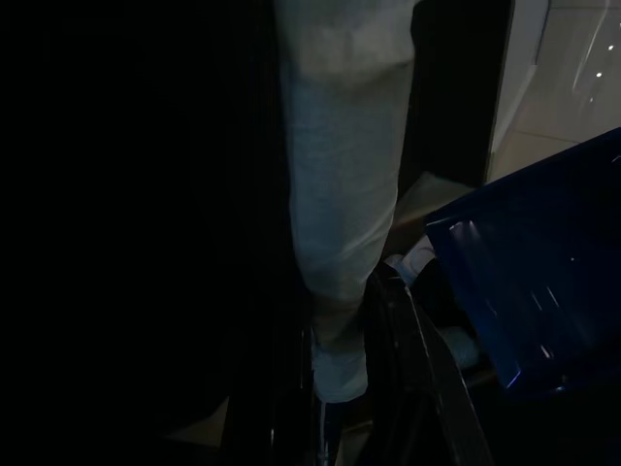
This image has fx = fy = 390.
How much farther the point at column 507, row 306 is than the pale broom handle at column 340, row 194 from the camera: 46cm.
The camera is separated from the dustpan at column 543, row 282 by 52cm.
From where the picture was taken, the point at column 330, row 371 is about 10cm away.
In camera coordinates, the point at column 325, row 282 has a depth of 8cm.
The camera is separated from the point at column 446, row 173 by 98cm.
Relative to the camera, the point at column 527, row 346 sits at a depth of 51cm.
